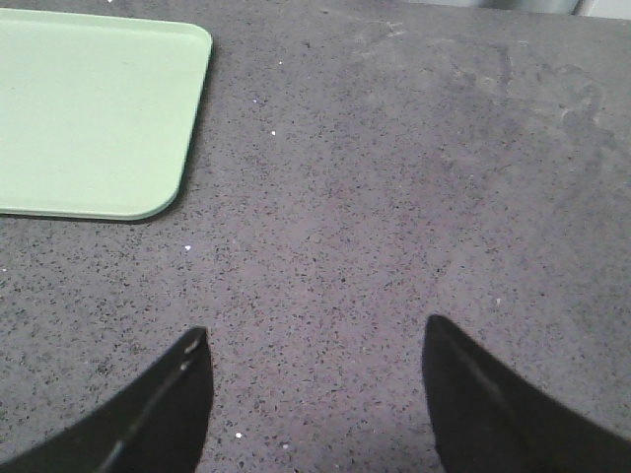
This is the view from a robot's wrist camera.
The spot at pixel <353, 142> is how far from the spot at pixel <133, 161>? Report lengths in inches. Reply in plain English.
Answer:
Measured in 3D, the distance from the spot at pixel <133, 161> to the spot at pixel <353, 142> is 7.6 in.
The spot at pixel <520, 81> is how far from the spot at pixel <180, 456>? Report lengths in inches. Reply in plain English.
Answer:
Measured in 3D, the distance from the spot at pixel <180, 456> to the spot at pixel <520, 81> is 21.3 in.
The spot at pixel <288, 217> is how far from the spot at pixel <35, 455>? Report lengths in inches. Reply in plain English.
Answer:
Measured in 3D, the distance from the spot at pixel <35, 455> to the spot at pixel <288, 217> is 12.7 in.
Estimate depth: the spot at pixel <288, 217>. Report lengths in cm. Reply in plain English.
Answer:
The spot at pixel <288, 217> lies at roughly 38.6 cm from the camera.
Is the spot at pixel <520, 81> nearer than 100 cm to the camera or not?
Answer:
yes
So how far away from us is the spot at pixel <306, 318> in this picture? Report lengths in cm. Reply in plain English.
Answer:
The spot at pixel <306, 318> is at a depth of 33.2 cm.
